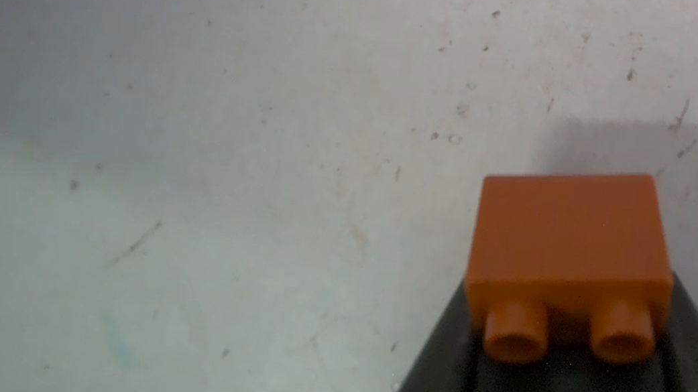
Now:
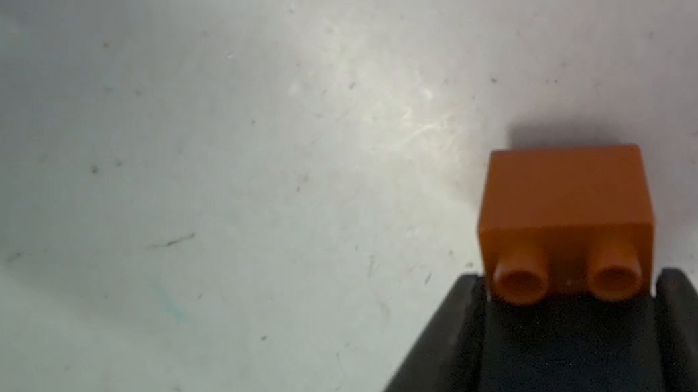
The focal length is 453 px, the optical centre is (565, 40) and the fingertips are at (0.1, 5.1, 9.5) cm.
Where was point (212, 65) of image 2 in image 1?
[195, 36]
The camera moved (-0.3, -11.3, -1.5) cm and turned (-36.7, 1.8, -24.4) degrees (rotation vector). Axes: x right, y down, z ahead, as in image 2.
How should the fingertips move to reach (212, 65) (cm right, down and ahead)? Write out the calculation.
Same point in image 1: (195, 36)
Lens distortion: small
Without the rotation = (195, 36) rotated by (36.7, -1.8, 24.4) degrees = (132, -567)
Disparity in y = -567 - 65 = -632 px
Pixels from centre = -567 - 40 = -607 px
Depth = (focal length * move down - pixels from centre * move ahead) / disparity = (453 * (-11.3) - (-607) * (-1.5)) / (-632) = (-5118.9 - 910.5) / (-632) = -6029.4 / (-632) = 9.5 cm
Right of the camera = (x - centre x) * depth / focal length = (212 - 565) * 9.5 / 453 = -7.4 cm
Down from the camera = (y - centre y) * depth / focal length = (65 - 40) * 9.5 / 453 = 0.5 cm
From the fingertips = (right, down, depth) - fingertips = (-7.4, 0.5, 9.5) - (0.1, 5.1, 9.5) = (-7.5, -4.6, 0.0) cm
Between the fingers? no
